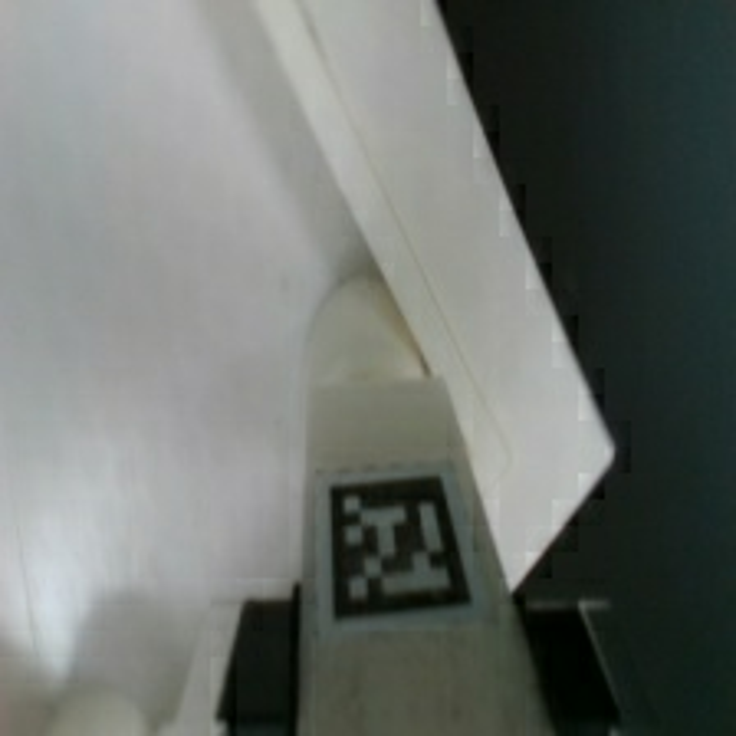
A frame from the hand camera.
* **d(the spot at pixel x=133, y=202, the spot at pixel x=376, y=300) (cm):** 6.2
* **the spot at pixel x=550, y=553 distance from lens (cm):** 17.8
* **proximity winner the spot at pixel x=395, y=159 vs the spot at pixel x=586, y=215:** spot at pixel x=395, y=159
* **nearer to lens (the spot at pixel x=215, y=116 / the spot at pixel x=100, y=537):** spot at pixel x=215, y=116
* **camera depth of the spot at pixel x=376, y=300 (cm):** 13.3
